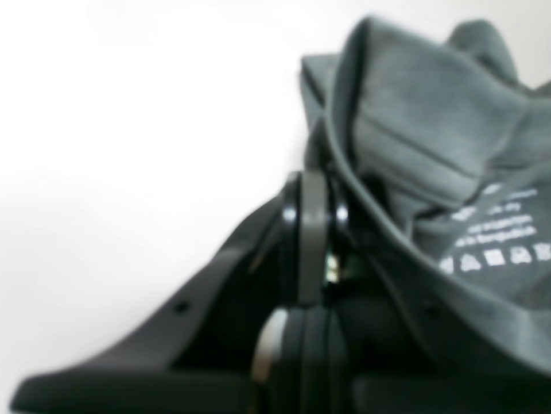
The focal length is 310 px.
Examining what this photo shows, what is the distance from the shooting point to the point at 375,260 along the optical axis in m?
0.077

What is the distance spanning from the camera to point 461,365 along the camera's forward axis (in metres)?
0.049

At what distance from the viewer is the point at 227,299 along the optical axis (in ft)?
0.227

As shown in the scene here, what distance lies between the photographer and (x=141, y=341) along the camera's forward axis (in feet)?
0.187

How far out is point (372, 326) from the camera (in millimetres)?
75

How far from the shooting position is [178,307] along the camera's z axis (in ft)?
0.212

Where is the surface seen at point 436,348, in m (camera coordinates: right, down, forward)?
(0.029, 0.025, 0.053)

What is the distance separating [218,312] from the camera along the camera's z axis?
66 millimetres

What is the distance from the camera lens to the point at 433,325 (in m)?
0.058

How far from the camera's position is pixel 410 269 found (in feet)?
0.245
